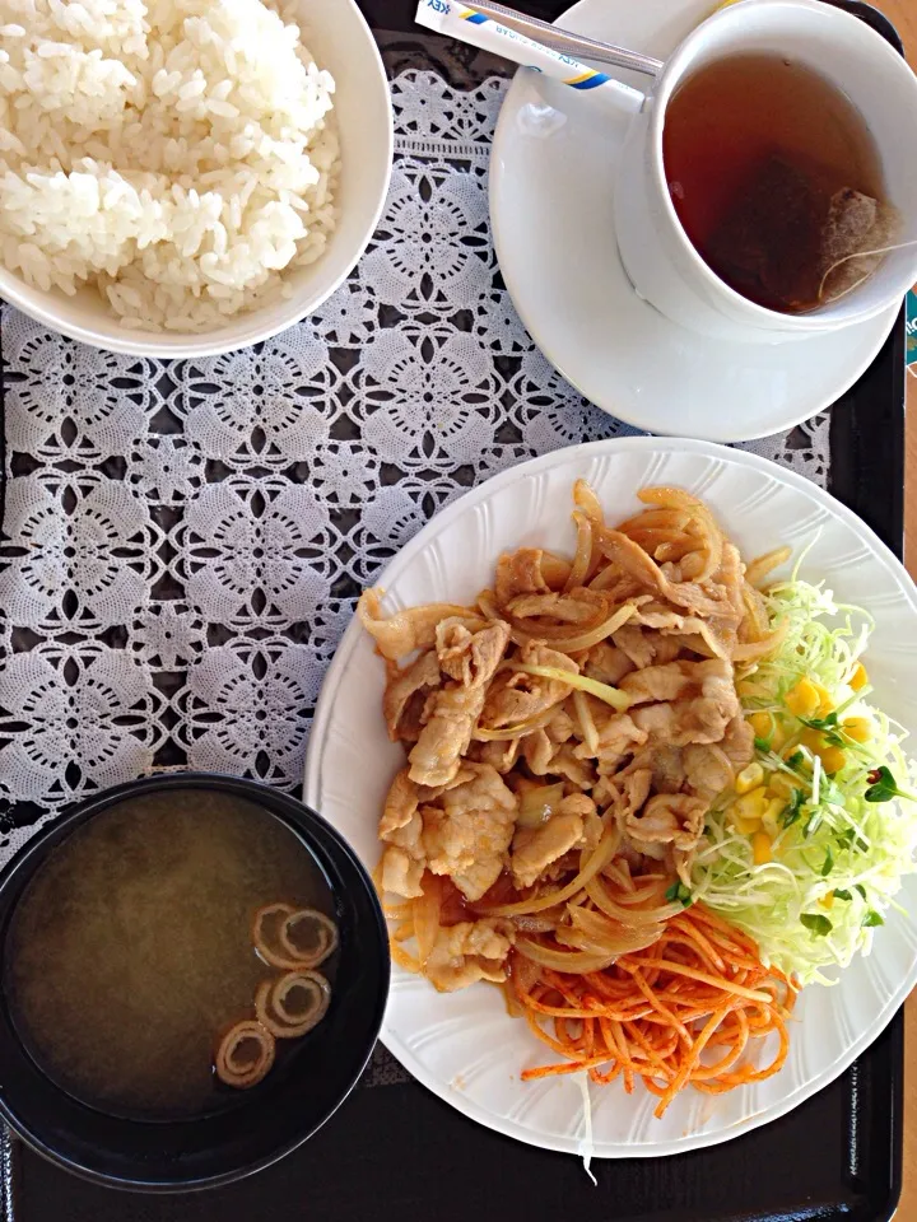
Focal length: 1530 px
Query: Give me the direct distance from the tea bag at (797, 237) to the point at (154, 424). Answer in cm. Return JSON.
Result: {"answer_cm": 20.9}
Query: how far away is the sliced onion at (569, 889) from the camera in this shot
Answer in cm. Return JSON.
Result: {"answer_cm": 48.2}
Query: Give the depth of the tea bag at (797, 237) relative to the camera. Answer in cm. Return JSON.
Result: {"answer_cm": 46.8}
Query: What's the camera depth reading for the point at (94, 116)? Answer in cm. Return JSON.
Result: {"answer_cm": 43.3}
